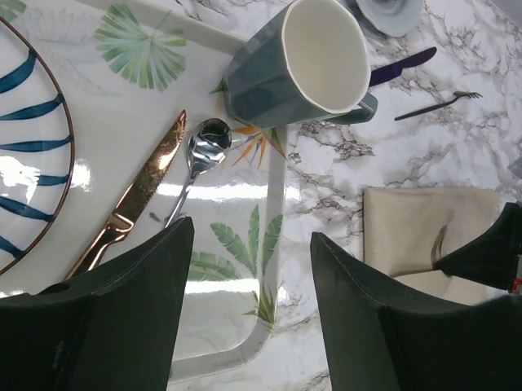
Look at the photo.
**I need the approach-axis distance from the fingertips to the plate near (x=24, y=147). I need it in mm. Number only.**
81

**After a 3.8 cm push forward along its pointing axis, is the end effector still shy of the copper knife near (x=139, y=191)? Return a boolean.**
True

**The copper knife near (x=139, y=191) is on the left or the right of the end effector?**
left

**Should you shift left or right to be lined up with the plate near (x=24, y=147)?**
left

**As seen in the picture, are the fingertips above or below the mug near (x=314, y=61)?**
Below

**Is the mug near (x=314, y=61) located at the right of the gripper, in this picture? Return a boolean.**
True

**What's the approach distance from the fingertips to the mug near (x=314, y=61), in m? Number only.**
0.156

